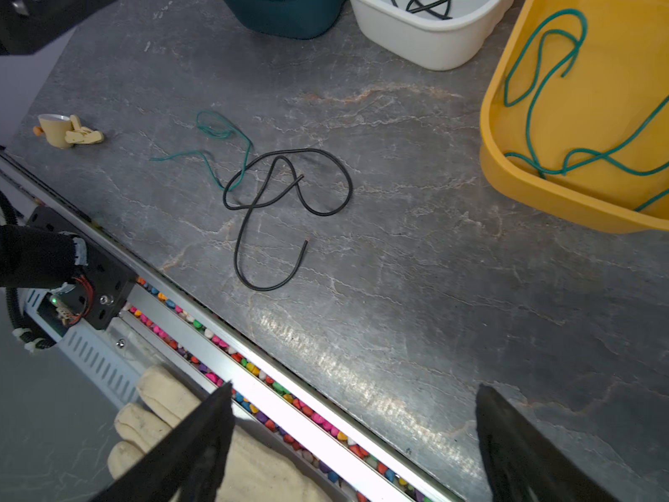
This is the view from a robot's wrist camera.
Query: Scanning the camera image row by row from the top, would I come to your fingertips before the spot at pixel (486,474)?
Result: yes
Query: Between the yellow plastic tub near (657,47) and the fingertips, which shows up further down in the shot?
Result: the fingertips
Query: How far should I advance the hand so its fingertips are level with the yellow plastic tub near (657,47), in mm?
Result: 223 mm
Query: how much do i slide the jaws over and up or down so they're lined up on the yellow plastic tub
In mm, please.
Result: 266 mm to the right; 118 mm up
